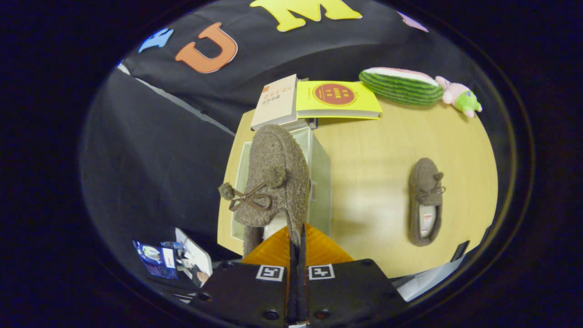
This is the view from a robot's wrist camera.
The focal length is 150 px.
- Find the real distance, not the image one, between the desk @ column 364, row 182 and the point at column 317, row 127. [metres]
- As the crow flies, the desk @ column 364, row 182 to the point at column 317, row 127 is 0.273 m.
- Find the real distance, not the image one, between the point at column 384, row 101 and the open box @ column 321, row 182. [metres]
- As the crow flies, the point at column 384, row 101 to the open box @ column 321, row 182 is 0.420 m.
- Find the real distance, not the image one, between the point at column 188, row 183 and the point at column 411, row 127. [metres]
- As the crow flies, the point at column 188, row 183 to the point at column 411, row 127 is 1.191 m.
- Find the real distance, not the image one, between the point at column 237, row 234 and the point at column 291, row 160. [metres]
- As the crow flies, the point at column 237, row 234 to the point at column 291, row 160 is 0.296 m.
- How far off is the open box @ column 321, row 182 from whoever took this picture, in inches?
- The distance from the camera to the open box @ column 321, row 182 is 12.8 in.
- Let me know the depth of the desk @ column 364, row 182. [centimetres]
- The desk @ column 364, row 182 sits 37.4 cm from the camera.
